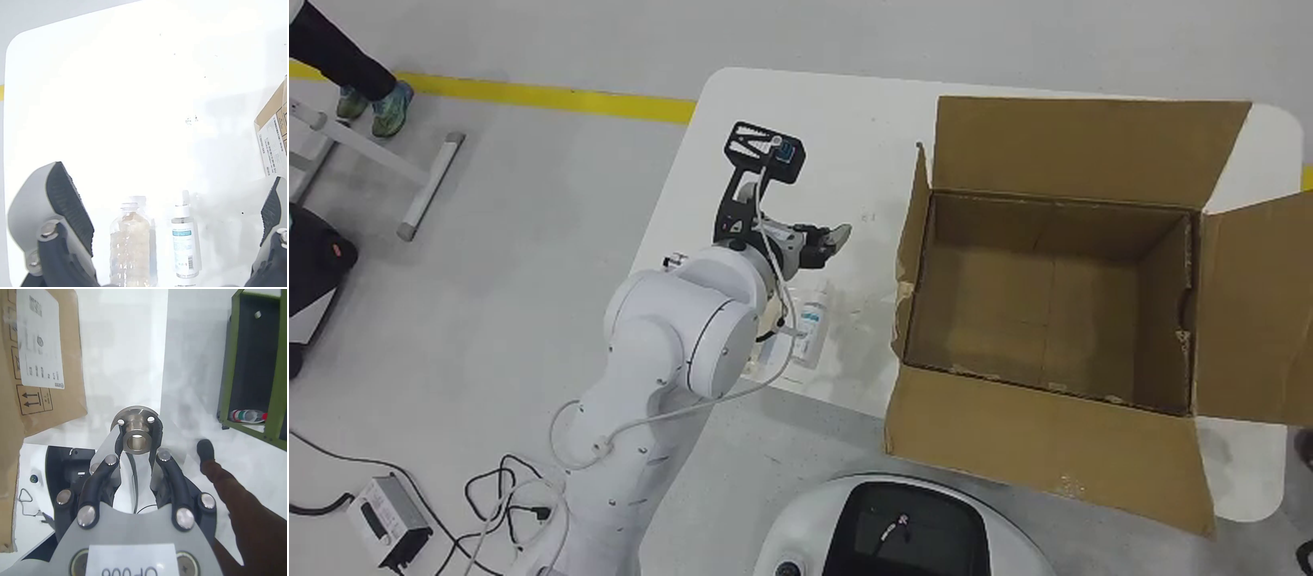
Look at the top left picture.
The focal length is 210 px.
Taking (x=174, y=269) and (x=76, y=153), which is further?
(x=76, y=153)

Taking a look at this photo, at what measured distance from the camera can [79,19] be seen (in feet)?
1.606

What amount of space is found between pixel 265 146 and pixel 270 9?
0.925 ft

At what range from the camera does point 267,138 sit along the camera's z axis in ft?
0.934

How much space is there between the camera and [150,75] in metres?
0.421

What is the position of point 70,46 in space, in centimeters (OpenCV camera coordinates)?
(-15.6, -20.7, 48.2)

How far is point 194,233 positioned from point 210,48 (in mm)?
344

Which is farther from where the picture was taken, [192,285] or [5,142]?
[5,142]

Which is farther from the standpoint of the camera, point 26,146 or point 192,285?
point 26,146

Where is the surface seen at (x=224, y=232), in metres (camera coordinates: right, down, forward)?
(0.141, 0.153, 0.325)

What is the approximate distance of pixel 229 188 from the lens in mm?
339

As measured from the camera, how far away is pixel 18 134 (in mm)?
474

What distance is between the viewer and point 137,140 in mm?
402

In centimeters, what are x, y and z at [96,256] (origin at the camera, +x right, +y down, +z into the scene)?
(-9.0, 21.5, 37.7)

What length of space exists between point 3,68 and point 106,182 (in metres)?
1.342

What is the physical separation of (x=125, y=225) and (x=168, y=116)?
220 millimetres

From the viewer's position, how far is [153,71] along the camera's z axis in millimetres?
421

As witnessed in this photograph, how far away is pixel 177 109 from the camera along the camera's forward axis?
0.393m

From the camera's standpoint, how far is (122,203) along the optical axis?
34.2 centimetres

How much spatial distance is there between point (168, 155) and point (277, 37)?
303 mm

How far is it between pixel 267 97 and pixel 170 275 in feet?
1.197
